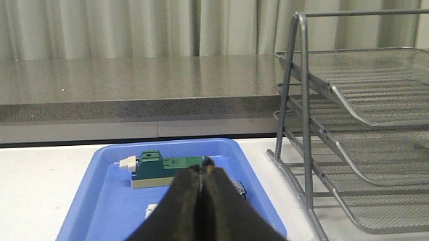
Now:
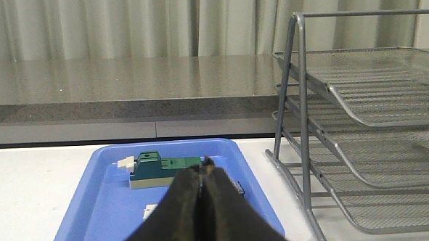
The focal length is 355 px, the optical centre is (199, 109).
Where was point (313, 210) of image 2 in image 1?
[315, 210]
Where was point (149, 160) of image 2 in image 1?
[150, 159]
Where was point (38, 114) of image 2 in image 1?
[39, 113]
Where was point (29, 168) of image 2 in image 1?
[31, 167]
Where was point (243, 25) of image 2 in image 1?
[244, 25]
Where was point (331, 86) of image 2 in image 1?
[333, 86]
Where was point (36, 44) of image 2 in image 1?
[38, 44]
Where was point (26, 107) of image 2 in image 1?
[28, 106]
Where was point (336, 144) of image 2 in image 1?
[338, 144]
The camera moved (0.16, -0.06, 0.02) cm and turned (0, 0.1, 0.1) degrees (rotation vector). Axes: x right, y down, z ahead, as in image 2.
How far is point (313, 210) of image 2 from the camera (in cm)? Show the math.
Match in image 1: (315, 210)
Lens distortion: small
Without the rotation = (315, 210) rotated by (0, -0.1, -0.1) degrees = (314, 210)
Disparity in x = 314 - 313 = 1 px, too small to triangulate
Depth ≈ 50.0 cm
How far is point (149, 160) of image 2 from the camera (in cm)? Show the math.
Match in image 1: (150, 159)
Lens distortion: small
Without the rotation = (150, 159) rotated by (0, -0.1, -0.1) degrees = (149, 159)
Disparity in y = 159 - 160 = -1 px, too small to triangulate
Depth ≈ 55.9 cm
